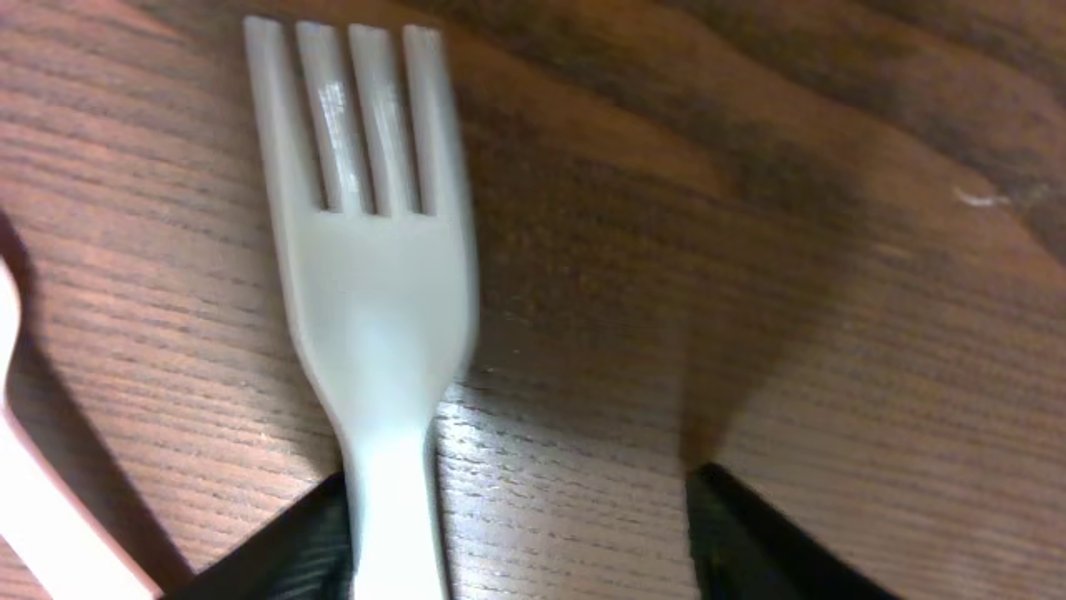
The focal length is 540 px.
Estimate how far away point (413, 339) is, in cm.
8.2
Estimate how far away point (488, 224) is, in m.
0.079
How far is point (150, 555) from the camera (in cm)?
10.6
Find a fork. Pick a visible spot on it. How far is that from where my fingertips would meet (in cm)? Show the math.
Where the fingertips would meet: pixel (531, 492), depth ≈ 9.5 cm
Fork: pixel (378, 267), depth ≈ 7.7 cm
Ahead = object depth - fingertip depth = 7.7 - 9.5 = -1.8 cm
Right of the fingertips ≈ -2.1 cm
Down from the fingertips ≈ -3.8 cm
Total distance = √(ahead² + right² + down²) = √((-1.8)² + (-2.1)² + (-3.8)²) = 4.7 cm
